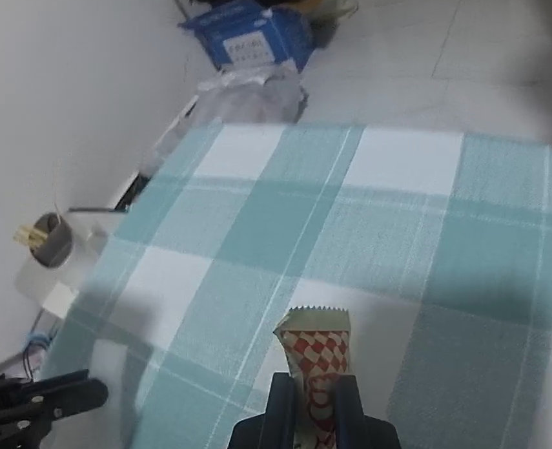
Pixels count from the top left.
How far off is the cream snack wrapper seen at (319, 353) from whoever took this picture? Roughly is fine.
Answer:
About 5 in.
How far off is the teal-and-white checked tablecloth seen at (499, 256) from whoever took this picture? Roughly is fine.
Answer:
About 7 in.
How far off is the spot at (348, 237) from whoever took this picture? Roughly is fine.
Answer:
About 9 in.
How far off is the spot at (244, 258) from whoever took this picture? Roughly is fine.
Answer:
About 10 in.
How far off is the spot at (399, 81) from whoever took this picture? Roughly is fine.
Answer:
About 41 in.
